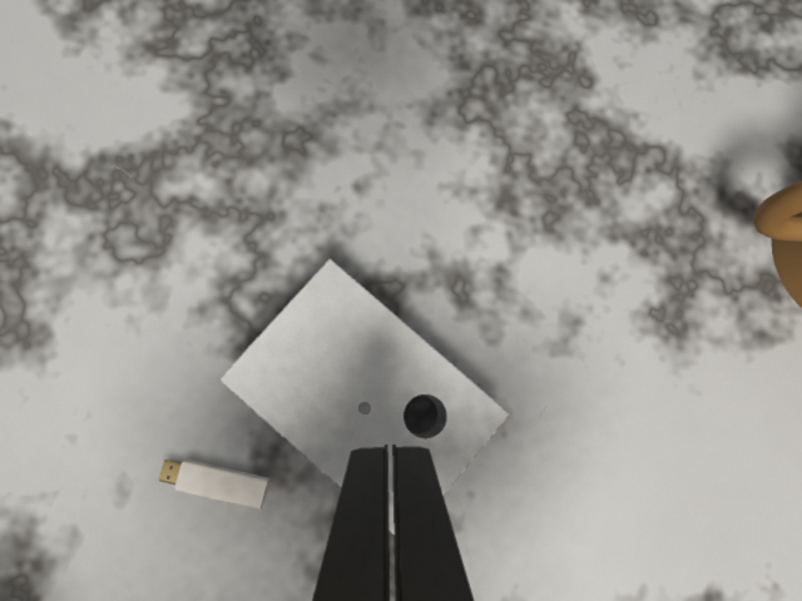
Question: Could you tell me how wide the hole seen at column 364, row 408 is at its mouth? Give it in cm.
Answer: 0.4 centimeters.

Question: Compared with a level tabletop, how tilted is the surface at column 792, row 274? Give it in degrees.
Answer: 88°.

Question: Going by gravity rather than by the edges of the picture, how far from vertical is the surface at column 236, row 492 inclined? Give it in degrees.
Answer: 90°.

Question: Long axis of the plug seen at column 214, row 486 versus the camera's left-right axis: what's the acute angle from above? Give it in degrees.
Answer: 13°.

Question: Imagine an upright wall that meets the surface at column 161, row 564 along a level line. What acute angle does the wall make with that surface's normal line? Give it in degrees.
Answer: 0°.

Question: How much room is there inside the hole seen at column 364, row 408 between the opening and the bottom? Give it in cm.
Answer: 0.4 centimeters.

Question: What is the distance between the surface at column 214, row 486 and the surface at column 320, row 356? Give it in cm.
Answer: 6.5 centimeters.

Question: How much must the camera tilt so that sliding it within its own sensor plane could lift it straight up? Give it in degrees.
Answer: 80°.

